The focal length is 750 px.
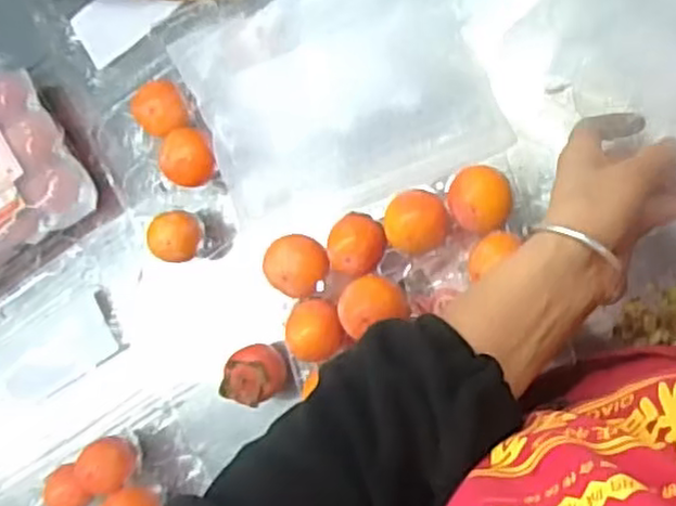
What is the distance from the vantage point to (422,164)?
50.6 centimetres

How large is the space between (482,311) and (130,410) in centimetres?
41.4

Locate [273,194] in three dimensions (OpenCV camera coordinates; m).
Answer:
(-0.043, -0.042, 0.546)

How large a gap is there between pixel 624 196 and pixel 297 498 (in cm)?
23.1

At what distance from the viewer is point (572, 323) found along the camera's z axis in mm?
388

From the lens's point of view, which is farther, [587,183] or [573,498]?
[587,183]

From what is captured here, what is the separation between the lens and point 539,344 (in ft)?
1.254

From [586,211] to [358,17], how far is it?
7.92 inches

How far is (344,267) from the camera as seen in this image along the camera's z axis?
0.513 meters

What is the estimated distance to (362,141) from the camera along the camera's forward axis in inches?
20.26

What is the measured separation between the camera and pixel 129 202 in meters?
0.673

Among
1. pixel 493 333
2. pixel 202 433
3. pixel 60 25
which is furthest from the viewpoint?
pixel 60 25

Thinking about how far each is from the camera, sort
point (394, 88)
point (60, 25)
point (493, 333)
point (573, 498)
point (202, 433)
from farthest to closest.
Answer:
1. point (60, 25)
2. point (202, 433)
3. point (394, 88)
4. point (493, 333)
5. point (573, 498)

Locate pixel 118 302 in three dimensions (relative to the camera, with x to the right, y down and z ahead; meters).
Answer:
(-0.185, 0.042, 0.691)

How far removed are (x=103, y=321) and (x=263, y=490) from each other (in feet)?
1.270

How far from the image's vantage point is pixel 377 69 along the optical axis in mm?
495

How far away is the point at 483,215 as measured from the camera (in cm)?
47.3

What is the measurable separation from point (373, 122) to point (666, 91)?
0.208 metres

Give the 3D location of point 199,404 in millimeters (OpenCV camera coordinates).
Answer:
(-112, 126, 657)

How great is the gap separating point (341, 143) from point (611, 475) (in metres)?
0.330

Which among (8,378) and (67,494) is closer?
(67,494)

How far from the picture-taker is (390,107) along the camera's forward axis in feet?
1.645

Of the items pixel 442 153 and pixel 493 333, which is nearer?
pixel 493 333
